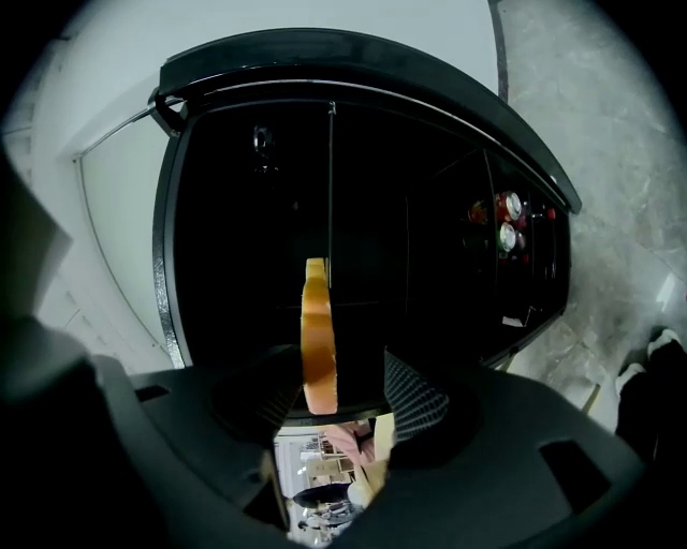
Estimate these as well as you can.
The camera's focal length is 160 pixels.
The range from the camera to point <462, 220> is 33 cm.
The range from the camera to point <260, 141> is 14 cm.
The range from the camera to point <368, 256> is 38 cm.
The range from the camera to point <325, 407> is 9 cm.
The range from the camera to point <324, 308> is 11 cm.
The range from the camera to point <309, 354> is 8 cm.
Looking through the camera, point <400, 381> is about 8 cm away.
